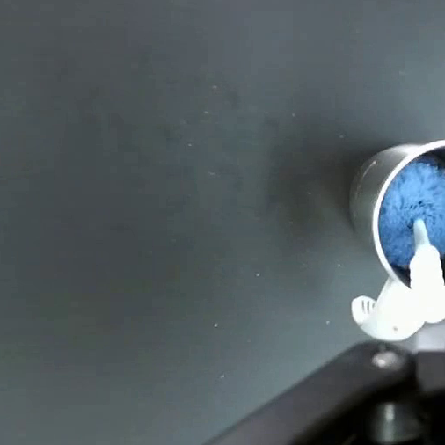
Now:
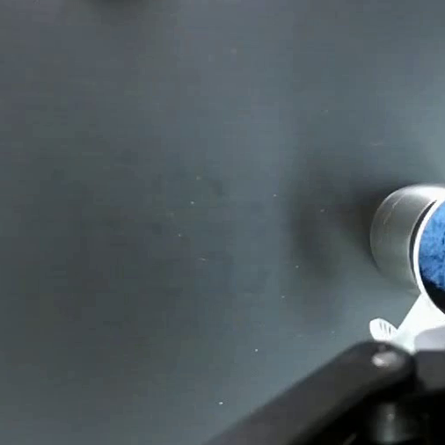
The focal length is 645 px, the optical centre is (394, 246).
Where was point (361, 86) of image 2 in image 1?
[396, 10]
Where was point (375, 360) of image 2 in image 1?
on the gripper
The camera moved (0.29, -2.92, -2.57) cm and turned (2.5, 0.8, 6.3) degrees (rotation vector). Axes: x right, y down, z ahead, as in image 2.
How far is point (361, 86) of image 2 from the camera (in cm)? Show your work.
Match in image 1: (396, 10)
Lens distortion: small
With the camera's turn undone = (396, 10) rotated by (-2.5, -0.8, -6.3) degrees = (363, 43)
Shift in y = 43 − 86 = -43 px
Pixels from centre = 43 − 246 = -203 px
Depth = (focal length × move down − pixels from centre × move ahead) / shift = (645 × (-2.92) − (-203) × (-2.57)) / (-43) = (-1883.4 − 521.71) / (-43) = -2405.11 / (-43) = 55.9 cm
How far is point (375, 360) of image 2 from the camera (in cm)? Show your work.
Match in image 1: it moves with the camera, so can't triangulate
Estimated depth ≈ 11.8 cm
